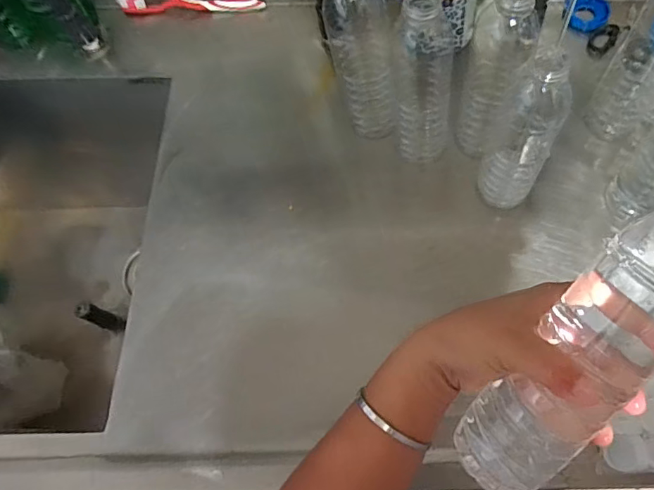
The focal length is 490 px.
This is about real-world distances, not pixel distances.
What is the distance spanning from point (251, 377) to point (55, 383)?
43.5cm

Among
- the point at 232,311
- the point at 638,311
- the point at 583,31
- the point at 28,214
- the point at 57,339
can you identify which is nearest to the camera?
the point at 638,311

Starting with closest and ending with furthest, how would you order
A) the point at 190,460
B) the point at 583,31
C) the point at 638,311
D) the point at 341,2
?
the point at 638,311, the point at 341,2, the point at 190,460, the point at 583,31

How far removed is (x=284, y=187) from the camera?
58.3 cm

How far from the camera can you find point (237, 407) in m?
0.504

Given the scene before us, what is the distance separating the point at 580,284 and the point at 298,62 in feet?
1.902

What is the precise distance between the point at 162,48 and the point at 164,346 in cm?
40.8

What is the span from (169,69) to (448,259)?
44.0 centimetres

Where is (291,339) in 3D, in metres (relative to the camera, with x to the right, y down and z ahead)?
(-0.034, 0.101, 0.531)

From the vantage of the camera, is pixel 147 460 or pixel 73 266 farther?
pixel 73 266

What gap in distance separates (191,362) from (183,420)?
5.6 cm

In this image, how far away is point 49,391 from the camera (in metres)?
0.799

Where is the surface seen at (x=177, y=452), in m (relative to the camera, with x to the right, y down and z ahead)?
(-0.139, 0.200, 0.492)

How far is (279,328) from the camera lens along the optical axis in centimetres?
53.7

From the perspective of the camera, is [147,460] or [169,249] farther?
[169,249]

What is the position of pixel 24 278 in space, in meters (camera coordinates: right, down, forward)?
(-0.538, 0.066, 1.005)

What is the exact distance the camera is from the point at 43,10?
0.689m

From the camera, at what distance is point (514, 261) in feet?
1.645

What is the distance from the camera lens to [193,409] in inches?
19.95

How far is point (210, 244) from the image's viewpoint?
1.864 feet

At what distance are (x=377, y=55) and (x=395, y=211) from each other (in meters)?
0.173

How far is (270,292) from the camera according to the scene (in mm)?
553

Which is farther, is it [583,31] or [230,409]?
[583,31]
